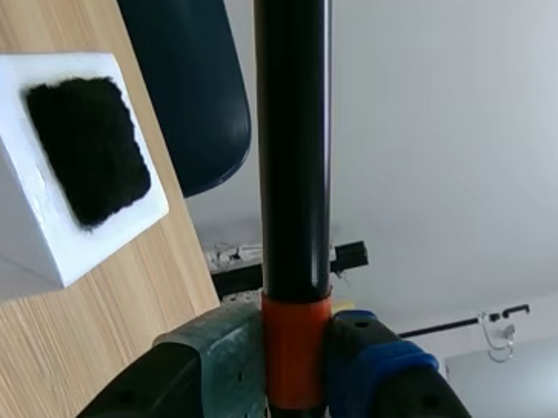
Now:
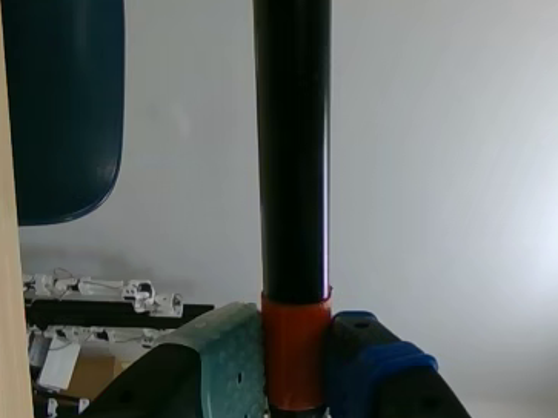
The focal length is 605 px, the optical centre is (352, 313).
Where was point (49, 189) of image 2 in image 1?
[199, 157]
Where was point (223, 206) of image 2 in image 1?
[347, 141]
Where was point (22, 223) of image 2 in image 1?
[186, 195]
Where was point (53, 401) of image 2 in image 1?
hidden
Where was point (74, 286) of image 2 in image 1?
[235, 255]
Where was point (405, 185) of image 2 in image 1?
[523, 63]
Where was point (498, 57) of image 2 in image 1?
out of view
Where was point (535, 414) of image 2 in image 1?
out of view
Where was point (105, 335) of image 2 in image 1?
hidden
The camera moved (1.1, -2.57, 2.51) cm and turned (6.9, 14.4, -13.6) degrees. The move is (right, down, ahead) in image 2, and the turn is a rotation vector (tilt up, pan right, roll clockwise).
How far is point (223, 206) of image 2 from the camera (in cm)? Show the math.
Same point in image 1: (347, 141)
Lens distortion: small
Without the rotation = (347, 141) rotated by (-6.9, -14.4, 13.6) degrees = (228, 199)
Shift in y = 199 - 206 = -7 px, too small to triangulate
Depth by eye ≈ 166.3 cm
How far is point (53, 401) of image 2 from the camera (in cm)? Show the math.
Same point in image 1: hidden, so can't triangulate
Depth by eye ≈ 178.5 cm
